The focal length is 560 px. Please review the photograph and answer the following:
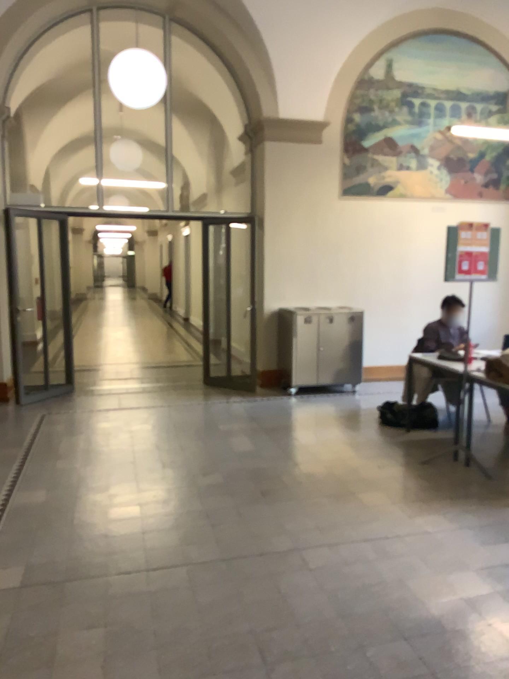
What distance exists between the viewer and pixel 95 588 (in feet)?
8.71

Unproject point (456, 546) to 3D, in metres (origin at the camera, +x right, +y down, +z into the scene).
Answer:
(1.10, 1.17, 3.05)

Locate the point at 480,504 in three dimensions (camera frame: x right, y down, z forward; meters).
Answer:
(1.45, 1.10, 3.59)

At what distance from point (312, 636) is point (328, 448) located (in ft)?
7.69

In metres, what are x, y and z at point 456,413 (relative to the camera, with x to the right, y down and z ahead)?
(1.58, 0.64, 4.36)

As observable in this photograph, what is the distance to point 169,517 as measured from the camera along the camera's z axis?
3.40 metres

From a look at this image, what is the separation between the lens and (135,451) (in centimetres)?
452

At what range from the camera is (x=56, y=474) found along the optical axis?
4043mm

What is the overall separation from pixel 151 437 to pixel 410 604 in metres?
2.81

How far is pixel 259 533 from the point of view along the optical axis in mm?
3211

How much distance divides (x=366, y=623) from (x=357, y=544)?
684mm

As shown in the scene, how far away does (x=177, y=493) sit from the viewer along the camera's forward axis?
3.74 meters

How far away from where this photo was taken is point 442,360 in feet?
15.2

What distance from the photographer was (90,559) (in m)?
2.92

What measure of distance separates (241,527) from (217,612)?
80 cm

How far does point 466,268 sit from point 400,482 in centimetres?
161

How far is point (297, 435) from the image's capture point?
4.95m
